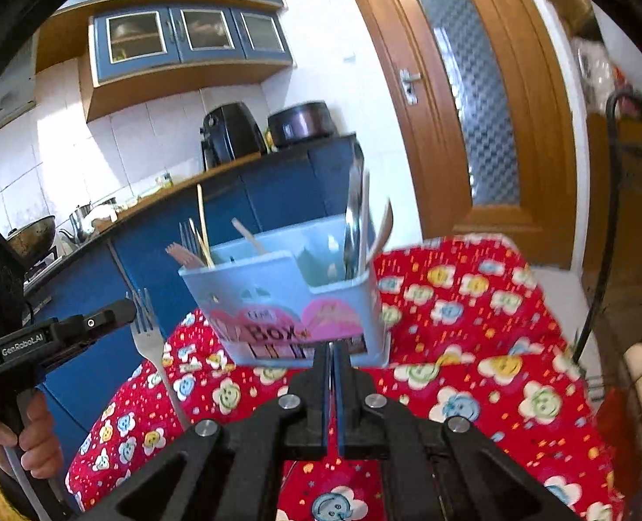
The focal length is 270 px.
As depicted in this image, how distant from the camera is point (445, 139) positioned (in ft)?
3.540

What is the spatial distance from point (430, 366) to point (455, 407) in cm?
4.7

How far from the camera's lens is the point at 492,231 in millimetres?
1152

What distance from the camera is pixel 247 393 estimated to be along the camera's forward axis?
0.242 metres

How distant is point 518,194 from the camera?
99.5cm

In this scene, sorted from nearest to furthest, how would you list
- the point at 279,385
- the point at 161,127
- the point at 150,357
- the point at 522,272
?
the point at 150,357 → the point at 279,385 → the point at 522,272 → the point at 161,127

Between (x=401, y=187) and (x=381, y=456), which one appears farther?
(x=401, y=187)

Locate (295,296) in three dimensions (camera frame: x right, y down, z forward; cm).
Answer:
(-2.1, 2.9, 21.8)

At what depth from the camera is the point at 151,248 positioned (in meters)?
0.608

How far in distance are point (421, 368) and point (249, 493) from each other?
20.1 centimetres

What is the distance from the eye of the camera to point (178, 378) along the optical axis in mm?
291

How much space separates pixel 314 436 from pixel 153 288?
70.9cm

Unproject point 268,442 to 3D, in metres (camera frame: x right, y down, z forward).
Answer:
(-0.014, 0.047, 0.058)

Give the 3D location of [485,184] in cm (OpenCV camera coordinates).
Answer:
(78.1, -37.9, 107.9)

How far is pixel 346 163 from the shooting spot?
132.7 centimetres

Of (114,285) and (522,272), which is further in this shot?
(114,285)

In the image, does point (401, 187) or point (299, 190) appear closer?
point (299, 190)

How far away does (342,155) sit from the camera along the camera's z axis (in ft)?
4.240

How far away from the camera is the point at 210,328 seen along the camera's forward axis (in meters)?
0.410

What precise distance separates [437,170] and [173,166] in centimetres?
127.0

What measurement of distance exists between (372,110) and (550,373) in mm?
1383

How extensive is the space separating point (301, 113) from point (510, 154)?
99.0 cm

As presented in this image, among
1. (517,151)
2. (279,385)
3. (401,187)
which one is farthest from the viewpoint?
(401,187)
